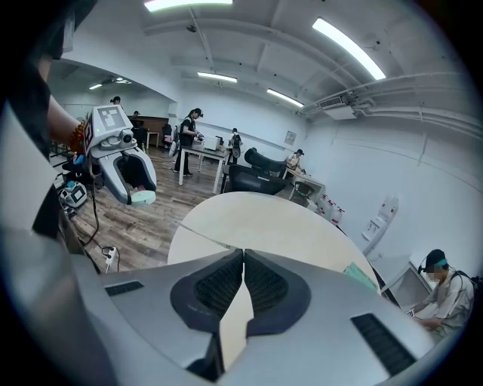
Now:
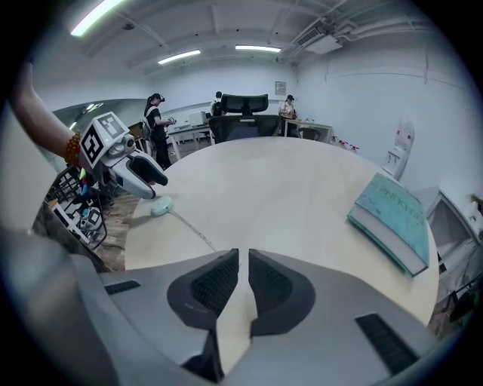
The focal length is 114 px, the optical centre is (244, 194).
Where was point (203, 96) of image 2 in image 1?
[222, 121]
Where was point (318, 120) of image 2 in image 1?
[315, 176]
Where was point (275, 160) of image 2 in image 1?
[282, 235]
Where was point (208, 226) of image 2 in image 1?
[244, 296]
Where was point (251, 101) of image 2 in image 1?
[273, 164]
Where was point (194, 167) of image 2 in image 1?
[218, 223]
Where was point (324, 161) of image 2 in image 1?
[316, 241]
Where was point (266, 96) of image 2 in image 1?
[285, 163]
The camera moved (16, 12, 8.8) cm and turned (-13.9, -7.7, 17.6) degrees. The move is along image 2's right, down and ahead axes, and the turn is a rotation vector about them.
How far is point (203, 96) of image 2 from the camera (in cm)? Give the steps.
Same point in image 1: (222, 121)
Lens distortion: too large to triangulate
Estimated depth: about 334.8 cm
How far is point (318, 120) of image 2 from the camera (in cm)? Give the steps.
Same point in image 1: (315, 176)
Lens distortion: too large to triangulate
Estimated depth: about 271.5 cm
